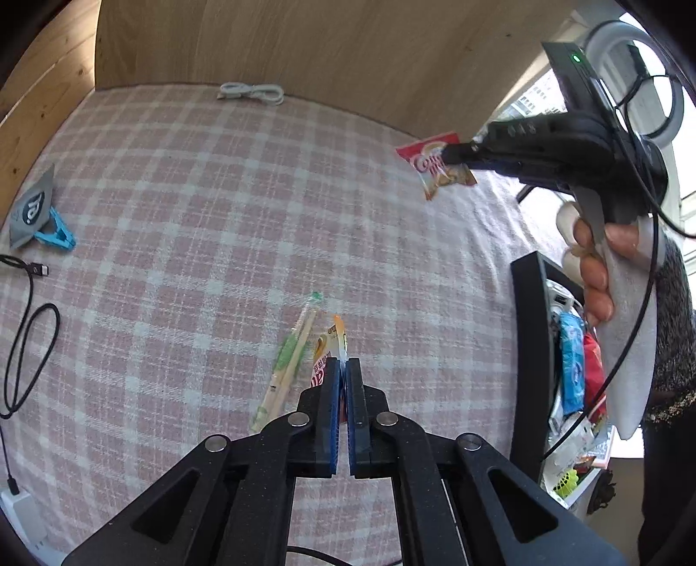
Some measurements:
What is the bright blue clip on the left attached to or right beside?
The blue clip is next to a grey packet on the cloth.
Please tell me the depth of the pink plaid tablecloth at (196, 209) as seen from the camera.
20.0 centimeters.
Given point (379, 173) and point (304, 247), return the one closer to the camera.
Point (304, 247).
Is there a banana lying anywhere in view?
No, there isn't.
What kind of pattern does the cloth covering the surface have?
A plaid check pattern
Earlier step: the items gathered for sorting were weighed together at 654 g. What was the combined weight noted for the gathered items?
654 g
